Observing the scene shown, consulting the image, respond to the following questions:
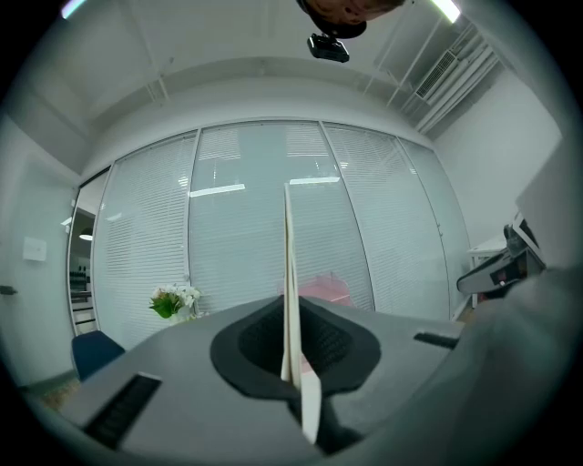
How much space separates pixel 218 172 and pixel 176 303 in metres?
0.836

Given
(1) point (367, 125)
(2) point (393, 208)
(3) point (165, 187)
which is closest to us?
(3) point (165, 187)

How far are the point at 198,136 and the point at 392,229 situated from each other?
5.812 feet

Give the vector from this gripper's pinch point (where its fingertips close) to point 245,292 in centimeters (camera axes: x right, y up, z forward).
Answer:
(-25.7, -28.0, 58.8)

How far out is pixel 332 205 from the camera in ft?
2.948

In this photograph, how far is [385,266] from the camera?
845 millimetres

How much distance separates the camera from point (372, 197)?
38.23 inches

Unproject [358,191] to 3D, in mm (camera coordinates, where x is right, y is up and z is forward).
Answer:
(512, 308, 960)

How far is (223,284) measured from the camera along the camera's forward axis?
27.23 inches

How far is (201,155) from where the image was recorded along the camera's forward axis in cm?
87.0

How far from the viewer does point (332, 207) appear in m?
0.892

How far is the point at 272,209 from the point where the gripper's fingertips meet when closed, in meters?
0.758

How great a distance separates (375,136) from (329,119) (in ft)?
1.894

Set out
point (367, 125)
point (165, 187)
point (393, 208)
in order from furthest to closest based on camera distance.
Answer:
point (367, 125)
point (393, 208)
point (165, 187)

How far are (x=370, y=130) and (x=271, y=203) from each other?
1.483 meters

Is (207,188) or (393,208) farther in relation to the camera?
(393,208)

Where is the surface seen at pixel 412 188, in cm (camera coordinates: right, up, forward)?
(124.0, 44.3, 110.4)

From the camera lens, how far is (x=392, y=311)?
30.26 inches

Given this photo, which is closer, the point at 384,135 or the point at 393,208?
the point at 393,208

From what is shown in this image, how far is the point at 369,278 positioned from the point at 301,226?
0.563 metres

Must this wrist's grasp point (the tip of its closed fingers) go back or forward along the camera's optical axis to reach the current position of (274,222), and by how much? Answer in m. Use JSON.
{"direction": "forward", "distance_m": 0.706}

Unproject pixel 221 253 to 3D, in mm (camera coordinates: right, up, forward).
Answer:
(-393, -122, 730)

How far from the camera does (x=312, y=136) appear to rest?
1050 mm

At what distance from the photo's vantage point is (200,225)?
750 millimetres

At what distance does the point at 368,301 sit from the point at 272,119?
64.56 inches

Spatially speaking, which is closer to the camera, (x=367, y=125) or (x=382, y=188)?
(x=382, y=188)

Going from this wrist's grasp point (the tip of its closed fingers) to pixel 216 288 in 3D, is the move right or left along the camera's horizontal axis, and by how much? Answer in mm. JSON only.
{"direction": "left", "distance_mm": 423}
